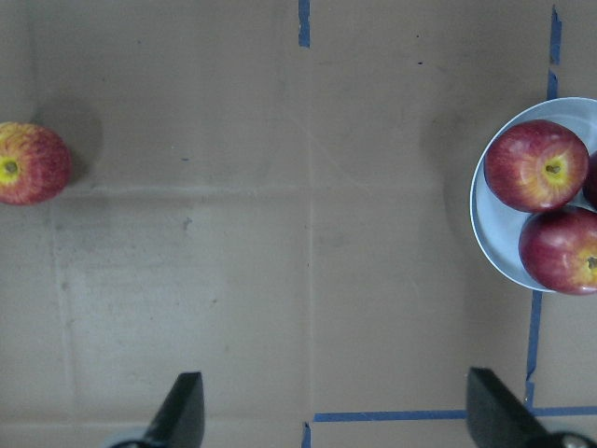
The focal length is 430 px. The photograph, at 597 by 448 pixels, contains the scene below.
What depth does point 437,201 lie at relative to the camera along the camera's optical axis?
420mm

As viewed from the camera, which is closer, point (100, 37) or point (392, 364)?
point (100, 37)

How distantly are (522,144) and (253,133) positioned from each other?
0.768ft

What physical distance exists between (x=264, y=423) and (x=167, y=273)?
0.616ft

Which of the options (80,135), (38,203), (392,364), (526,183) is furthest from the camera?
(392,364)

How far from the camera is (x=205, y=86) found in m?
0.400

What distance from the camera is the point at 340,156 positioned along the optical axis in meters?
0.412

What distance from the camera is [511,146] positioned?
14.04 inches

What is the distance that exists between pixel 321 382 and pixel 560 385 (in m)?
0.252

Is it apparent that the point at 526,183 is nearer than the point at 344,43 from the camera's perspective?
Yes

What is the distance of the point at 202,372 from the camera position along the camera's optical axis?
442 millimetres

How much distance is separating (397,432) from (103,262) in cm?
35.0

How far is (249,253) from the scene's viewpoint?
42.4cm

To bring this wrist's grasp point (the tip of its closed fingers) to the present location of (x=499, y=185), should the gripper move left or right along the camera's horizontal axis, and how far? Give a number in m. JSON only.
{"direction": "right", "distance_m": 0.157}

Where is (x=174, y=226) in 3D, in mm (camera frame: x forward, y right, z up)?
(419, -126, -5)

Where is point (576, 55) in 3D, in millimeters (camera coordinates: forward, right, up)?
(402, 256, 155)

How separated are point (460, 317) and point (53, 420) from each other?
0.435 m

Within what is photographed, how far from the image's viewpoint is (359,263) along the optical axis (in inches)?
16.85

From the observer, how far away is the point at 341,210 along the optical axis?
1.377 feet

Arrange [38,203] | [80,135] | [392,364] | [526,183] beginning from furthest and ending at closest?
1. [392,364]
2. [80,135]
3. [38,203]
4. [526,183]

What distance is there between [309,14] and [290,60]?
0.044 m

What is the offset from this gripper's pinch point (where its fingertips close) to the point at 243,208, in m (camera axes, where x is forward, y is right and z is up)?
(0.258, -0.069, 0.072)

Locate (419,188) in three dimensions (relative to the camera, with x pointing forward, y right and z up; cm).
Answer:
(41.8, 11.2, 3.2)

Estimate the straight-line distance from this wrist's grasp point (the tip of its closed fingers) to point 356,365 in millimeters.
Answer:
301

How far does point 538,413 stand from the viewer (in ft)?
1.498

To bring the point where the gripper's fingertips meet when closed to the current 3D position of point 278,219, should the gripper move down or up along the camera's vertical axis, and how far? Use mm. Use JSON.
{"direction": "up", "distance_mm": 61}

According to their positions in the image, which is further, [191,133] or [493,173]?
[191,133]
